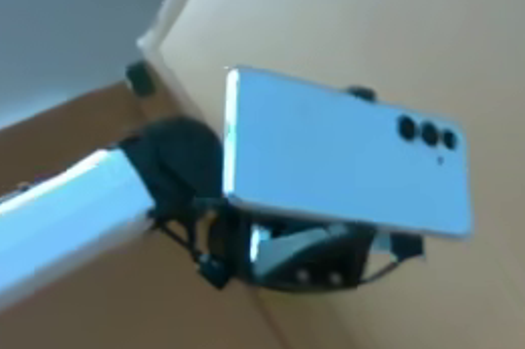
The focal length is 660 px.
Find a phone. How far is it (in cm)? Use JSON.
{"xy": [338, 156], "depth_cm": 32.8}
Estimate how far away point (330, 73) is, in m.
0.925
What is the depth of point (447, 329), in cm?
98.7
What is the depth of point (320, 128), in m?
0.325
